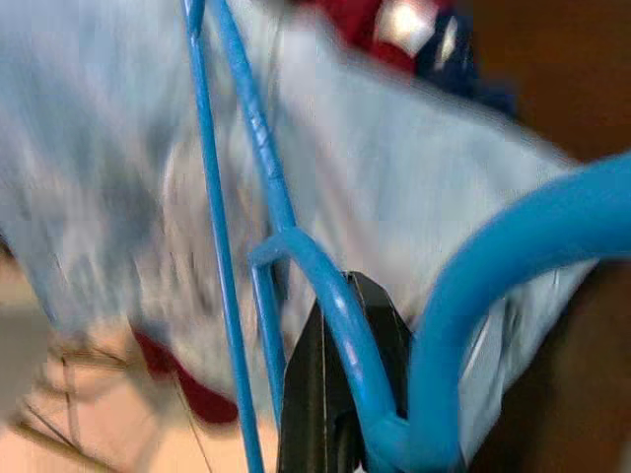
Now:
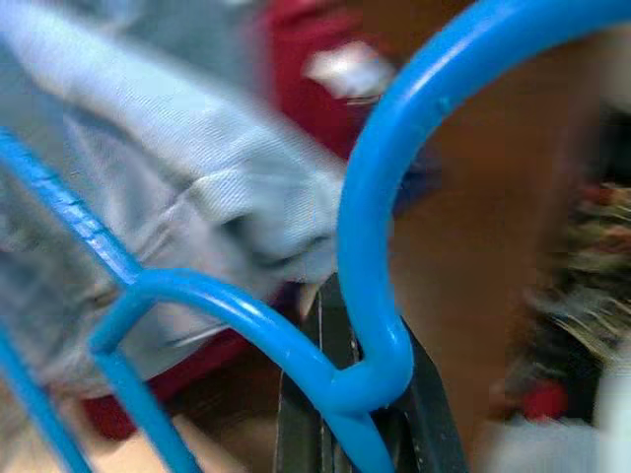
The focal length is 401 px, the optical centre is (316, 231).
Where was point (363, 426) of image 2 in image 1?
moved
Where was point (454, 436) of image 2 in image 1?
on the gripper
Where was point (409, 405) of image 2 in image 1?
on the gripper
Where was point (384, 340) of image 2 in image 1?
moved
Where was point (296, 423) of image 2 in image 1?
on the gripper
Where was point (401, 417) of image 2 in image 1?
on the gripper
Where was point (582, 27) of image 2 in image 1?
on the gripper
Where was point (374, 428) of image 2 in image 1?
on the gripper
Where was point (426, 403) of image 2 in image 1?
on the gripper
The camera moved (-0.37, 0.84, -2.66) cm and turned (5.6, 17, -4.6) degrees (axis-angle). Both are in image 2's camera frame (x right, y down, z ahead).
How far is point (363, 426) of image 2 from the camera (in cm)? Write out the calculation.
Same point in image 1: it moved, so can't triangulate
Depth: about 6.1 cm
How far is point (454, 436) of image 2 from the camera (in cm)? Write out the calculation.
Same point in image 1: it moves with the camera, so can't triangulate
Depth: about 6.4 cm
